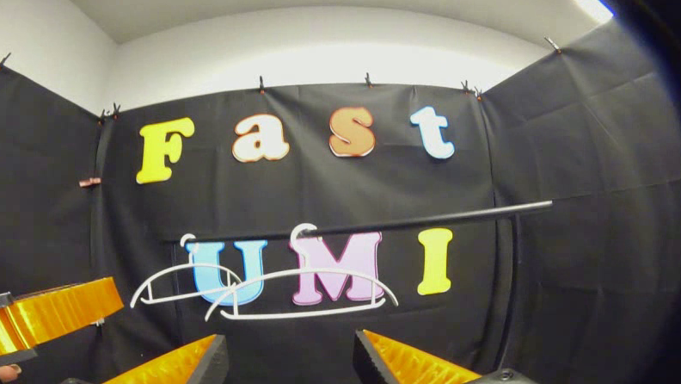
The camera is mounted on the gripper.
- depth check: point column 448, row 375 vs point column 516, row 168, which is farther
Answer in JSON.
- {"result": "point column 516, row 168"}
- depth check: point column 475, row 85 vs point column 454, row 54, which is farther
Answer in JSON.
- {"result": "point column 454, row 54"}
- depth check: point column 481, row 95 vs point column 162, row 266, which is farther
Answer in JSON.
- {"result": "point column 481, row 95"}
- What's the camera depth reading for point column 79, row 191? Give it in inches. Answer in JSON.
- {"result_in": 29.7}
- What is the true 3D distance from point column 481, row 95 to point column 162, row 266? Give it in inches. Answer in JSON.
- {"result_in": 71.6}
